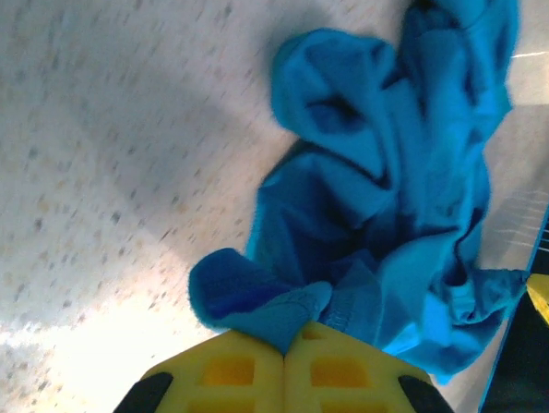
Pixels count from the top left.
How far away does the t-shirt near 399,195 sit from the point where this was shot?
=> 0.237 meters
How far away does the surface at 368,26 sit from the point where this was shot?
=> 0.226 meters
How far away does the surface at 10,238 sit from the point where this was shot?
=> 0.129 meters
How far away does the surface at 64,397 sit from the point where this was shot?
=> 0.153 meters
